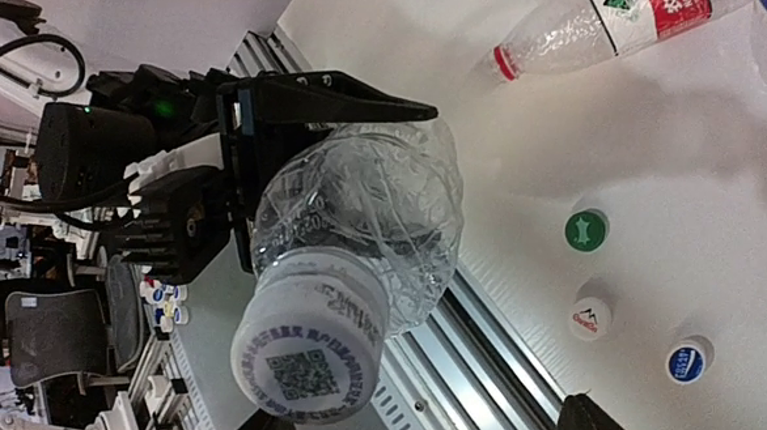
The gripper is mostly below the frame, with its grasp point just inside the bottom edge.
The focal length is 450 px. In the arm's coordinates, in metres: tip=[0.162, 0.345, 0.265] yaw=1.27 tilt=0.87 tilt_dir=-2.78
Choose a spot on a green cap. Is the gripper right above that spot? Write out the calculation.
Green cap: pixel (585, 231)
Spot straight below the gripper: (630, 320)
Error right in the image ≈ -0.028 m
Error up in the image ≈ 0.069 m
Image right, in the arm's axes = (cos(yaw), sin(yaw)) = (cos(1.27), sin(1.27)) = (0.296, 0.955)
Image up, in the arm's axes = (-sin(yaw), cos(yaw)) = (-0.955, 0.296)
Move = error right × image right + error up × image up = -0.028 × (0.296, 0.955) + 0.069 × (-0.955, 0.296) = (-0.074, -0.006) m
New position = tip + move = (0.162, 0.345) + (-0.074, -0.006) = (0.088, 0.339) m
Distance to move = √((-0.074)² + (-0.006)²) = 0.074 m
Lined up (within 0.02 m)? 0.074 ≥ 0.02, so no
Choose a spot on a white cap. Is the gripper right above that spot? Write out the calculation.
White cap: pixel (592, 316)
Spot straight below the gripper: (630, 320)
Error right in the image ≈ -0.026 m
Error up in the image ≈ 0.006 m
Image right, in the arm's axes = (cos(yaw), sin(yaw)) = (cos(1.27), sin(1.27)) = (0.296, 0.955)
Image up, in the arm's axes = (-sin(yaw), cos(yaw)) = (-0.955, 0.296)
Move = error right × image right + error up × image up = -0.026 × (0.296, 0.955) + 0.006 × (-0.955, 0.296) = (-0.013, -0.023) m
New position = tip + move = (0.162, 0.345) + (-0.013, -0.023) = (0.149, 0.322) m
Distance to move = √((-0.013)² + (-0.023)²) = 0.026 m
Lined up (within 0.02 m)? 0.026 ≥ 0.02, so no
